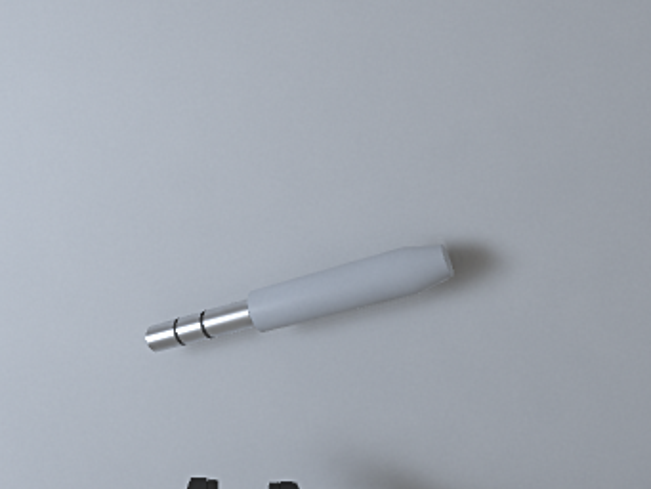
distance camera to the plug located at column 314, row 297 (meters) = 0.123
estimated 3D distance, the point at column 207, row 329 to the plug located at column 314, row 297 (meters) = 0.027
depth reading for the point at column 315, row 42 (meters) = 0.120
